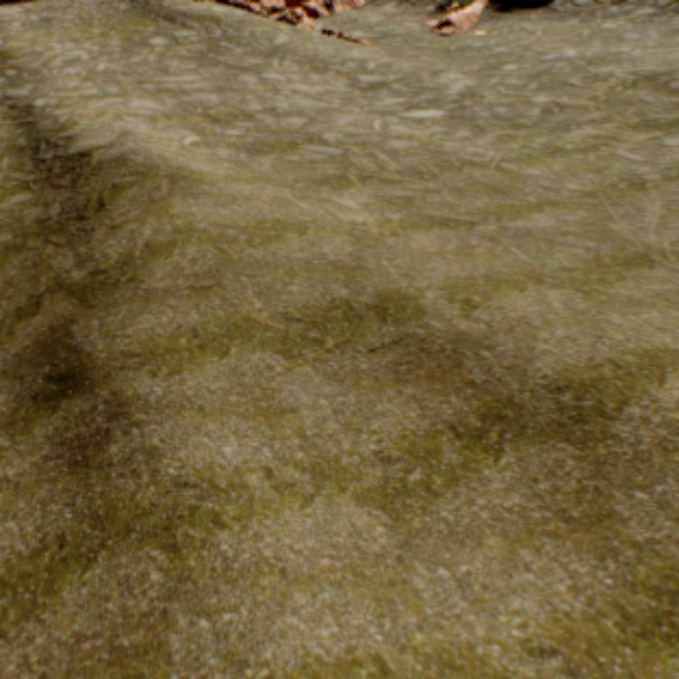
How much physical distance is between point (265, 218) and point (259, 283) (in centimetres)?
274

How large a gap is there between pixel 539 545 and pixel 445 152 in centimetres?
1451

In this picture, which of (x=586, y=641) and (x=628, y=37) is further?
(x=628, y=37)

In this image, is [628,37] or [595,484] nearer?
[595,484]

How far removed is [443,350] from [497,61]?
73.8 ft

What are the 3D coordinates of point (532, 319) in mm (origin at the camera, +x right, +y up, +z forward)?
(3300, 370, 13158)

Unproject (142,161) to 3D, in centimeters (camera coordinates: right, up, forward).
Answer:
(-518, 463, 1729)

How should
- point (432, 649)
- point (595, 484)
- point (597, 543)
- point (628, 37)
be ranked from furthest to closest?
1. point (628, 37)
2. point (595, 484)
3. point (597, 543)
4. point (432, 649)

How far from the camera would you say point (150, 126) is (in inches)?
830

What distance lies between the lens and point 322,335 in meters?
12.7

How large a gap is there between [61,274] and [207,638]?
362 inches

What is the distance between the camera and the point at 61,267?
14387 millimetres

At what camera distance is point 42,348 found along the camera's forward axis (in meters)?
12.3

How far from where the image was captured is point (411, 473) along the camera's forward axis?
10.5m

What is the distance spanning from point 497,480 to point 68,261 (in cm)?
986

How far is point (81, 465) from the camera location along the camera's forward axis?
32.6 ft

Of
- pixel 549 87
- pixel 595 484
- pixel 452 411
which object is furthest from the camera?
pixel 549 87

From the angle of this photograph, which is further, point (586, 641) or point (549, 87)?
point (549, 87)

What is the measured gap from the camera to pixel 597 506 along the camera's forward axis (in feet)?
33.1

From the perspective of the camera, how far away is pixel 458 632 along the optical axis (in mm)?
8364

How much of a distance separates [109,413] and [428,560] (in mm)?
5123

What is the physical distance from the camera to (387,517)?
976 cm

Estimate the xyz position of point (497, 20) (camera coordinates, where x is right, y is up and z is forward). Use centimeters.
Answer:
(789, 1663, 3752)
